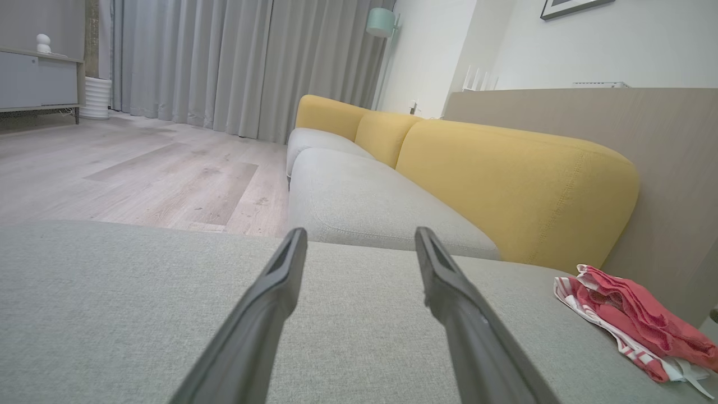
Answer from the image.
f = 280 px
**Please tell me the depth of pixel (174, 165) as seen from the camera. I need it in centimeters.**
175 cm

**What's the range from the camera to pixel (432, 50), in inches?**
84 in

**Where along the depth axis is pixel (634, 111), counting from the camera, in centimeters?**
80 cm

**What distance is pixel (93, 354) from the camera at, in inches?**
7 in

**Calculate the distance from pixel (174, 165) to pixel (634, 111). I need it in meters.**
2.25 m

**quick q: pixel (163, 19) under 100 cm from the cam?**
no

